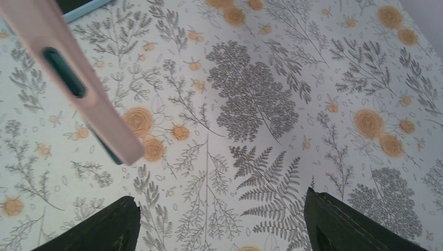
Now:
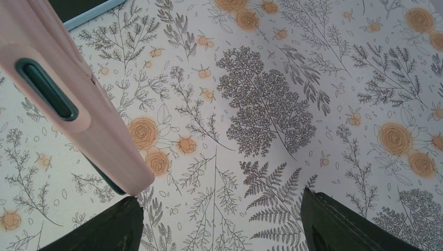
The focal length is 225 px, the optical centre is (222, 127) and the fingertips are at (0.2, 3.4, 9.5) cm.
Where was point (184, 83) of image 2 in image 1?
[176, 75]
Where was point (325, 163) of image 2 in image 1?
[307, 146]
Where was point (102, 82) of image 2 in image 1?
[97, 74]
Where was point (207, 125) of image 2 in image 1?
[199, 114]
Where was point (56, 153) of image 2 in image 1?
[54, 142]
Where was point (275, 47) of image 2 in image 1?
[260, 41]
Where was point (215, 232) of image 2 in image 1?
[208, 211]
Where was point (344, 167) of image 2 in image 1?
[323, 150]
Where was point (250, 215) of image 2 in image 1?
[240, 195]
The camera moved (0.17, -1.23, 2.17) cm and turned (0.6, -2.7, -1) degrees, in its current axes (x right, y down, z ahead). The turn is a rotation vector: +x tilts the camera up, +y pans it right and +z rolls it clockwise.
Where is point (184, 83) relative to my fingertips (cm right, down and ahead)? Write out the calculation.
Same point in image 1: (176, 75)
Lens distortion: small
Without the rotation = (176, 75) rotated by (-0.6, 2.7, 1) degrees = (188, 77)
Disparity in y = 77 - 83 = -6 px, too small to triangulate
Depth by eye ~ 28.0 cm
Right of the camera = (x - centre x) * depth / focal length = (184 - 222) * 28.0 / 225 = -4.7 cm
Down from the camera = (y - centre y) * depth / focal length = (83 - 127) * 28.0 / 225 = -5.5 cm
Offset = (right, down, depth) - fingertips = (-4.7, -5.5, 28.0) - (0.2, 3.4, 9.5) = (-4.9, -8.9, 18.5) cm
Between the fingers? no
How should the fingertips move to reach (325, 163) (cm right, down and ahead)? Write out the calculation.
Same point in image 1: (307, 146)
Lens distortion: small
Without the rotation = (307, 146) rotated by (-0.6, 2.7, 1) degrees = (319, 150)
Disparity in y = 150 - 163 = -13 px
Pixels from centre = 150 - 127 = 23 px
Depth = (focal length * move down - pixels from centre * move ahead) / disparity = (225 * (-1.23) - 23 * 2.17) / (-13) = (-276.75 - 49.91) / (-13) = -326.66 / (-13) = 25.1 cm
Right of the camera = (x - centre x) * depth / focal length = (325 - 222) * 25.1 / 225 = 11.5 cm
Down from the camera = (y - centre y) * depth / focal length = (163 - 127) * 25.1 / 225 = 4.0 cm
Offset = (right, down, depth) - fingertips = (11.5, 4.0, 25.1) - (0.2, 3.4, 9.5) = (11.3, 0.6, 15.6) cm
Between the fingers? no
